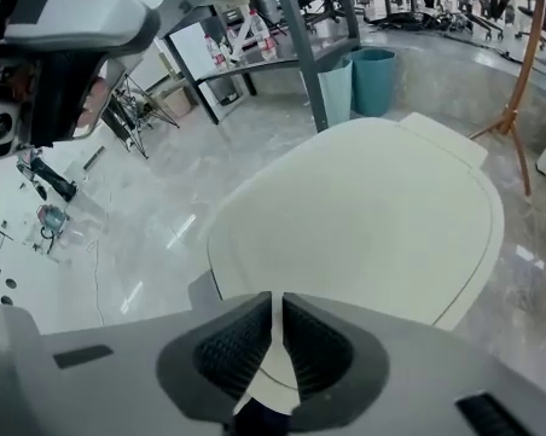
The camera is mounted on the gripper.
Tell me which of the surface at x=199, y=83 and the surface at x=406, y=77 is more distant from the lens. The surface at x=199, y=83 is farther.
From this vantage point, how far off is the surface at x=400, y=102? Looks like 28.9 in.
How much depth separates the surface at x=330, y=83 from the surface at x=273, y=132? 14.7 in, approximately.
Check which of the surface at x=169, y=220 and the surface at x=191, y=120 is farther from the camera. The surface at x=191, y=120 sits farther back.
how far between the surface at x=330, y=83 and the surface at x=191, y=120 Somewhere around 59.4 in.
